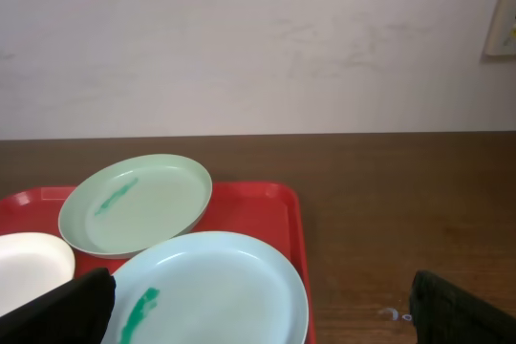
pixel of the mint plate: [139, 203]
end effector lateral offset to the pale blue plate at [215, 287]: Left 4.3 centimeters
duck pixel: No duck in this image
